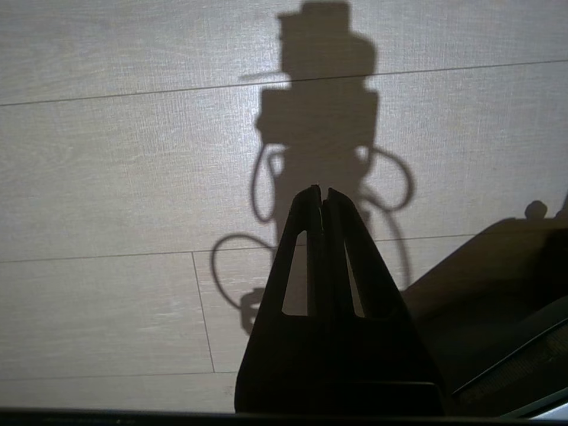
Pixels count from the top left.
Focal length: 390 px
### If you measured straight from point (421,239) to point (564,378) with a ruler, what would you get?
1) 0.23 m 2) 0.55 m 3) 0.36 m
1

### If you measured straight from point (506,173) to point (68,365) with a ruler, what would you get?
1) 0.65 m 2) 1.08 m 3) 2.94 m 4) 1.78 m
1

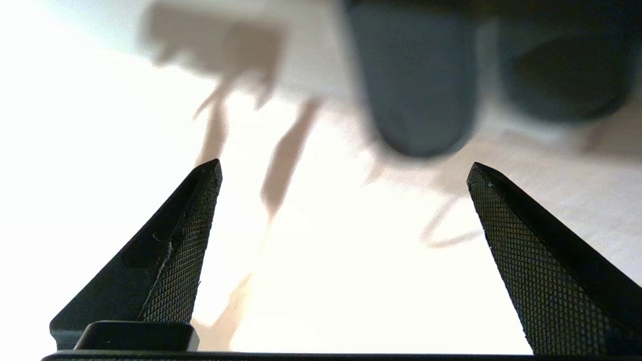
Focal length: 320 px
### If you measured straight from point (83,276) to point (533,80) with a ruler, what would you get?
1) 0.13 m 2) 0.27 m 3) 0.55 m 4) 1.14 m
3

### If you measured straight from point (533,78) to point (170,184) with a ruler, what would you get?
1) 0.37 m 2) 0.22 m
1

